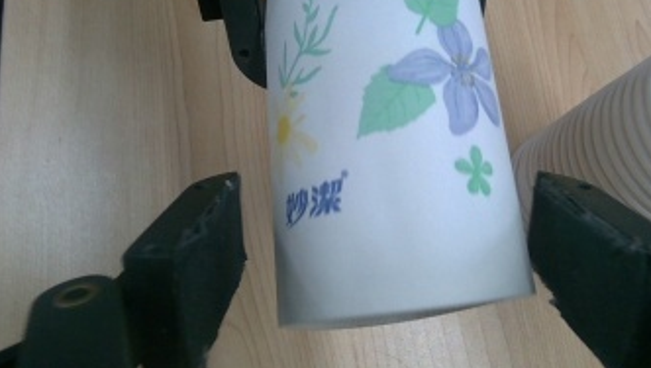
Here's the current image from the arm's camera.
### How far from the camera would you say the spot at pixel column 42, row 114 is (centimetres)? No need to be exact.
approximately 22cm

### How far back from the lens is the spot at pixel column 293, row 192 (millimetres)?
approximately 83mm

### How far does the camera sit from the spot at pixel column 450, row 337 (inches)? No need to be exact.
approximately 8in

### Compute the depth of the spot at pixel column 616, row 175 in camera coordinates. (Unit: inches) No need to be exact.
approximately 6in

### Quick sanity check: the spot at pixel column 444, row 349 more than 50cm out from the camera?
no

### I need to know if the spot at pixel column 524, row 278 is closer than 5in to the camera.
yes

